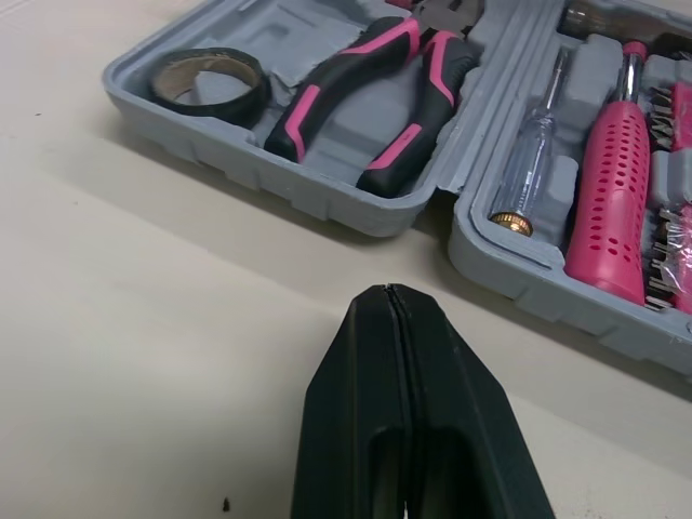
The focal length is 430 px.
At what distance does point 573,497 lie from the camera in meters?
0.096

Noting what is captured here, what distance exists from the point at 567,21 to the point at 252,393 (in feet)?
0.755

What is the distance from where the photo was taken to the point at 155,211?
0.431ft

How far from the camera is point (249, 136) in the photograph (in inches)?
5.30

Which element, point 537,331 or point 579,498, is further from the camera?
point 537,331

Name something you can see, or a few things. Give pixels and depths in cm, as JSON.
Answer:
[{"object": "pink screwdrivers", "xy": [610, 183], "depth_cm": 13.8}, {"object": "tape roll", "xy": [212, 105], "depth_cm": 14.2}]

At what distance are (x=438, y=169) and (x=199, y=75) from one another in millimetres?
98

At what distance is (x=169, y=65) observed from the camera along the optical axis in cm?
16.0

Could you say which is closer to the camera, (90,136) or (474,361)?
(474,361)

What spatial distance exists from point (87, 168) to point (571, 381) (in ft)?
0.528

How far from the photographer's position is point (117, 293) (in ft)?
0.384

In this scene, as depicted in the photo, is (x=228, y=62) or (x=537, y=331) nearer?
(x=537, y=331)

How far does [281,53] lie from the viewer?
175 millimetres

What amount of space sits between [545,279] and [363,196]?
0.177ft

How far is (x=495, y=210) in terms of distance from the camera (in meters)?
0.131

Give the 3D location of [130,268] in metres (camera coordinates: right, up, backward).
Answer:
(-0.063, -0.003, -0.121)

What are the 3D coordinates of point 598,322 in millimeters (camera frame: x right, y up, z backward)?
(67, -17, -114)

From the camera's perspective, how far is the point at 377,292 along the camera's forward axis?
0.091 m
